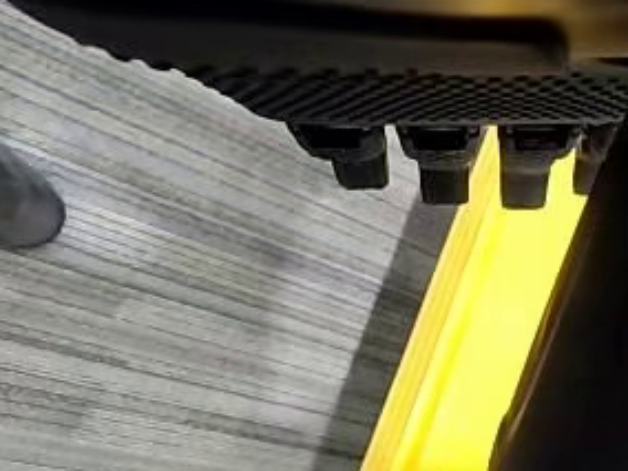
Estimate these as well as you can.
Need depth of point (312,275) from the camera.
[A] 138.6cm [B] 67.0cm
[B] 67.0cm
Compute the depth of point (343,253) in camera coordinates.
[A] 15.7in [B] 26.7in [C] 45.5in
[B] 26.7in
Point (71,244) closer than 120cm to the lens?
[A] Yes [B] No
[A] Yes
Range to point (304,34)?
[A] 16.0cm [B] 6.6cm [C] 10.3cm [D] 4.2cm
[B] 6.6cm
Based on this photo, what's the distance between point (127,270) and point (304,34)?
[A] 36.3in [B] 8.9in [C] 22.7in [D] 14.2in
[C] 22.7in
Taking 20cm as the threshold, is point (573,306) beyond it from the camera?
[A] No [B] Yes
[A] No
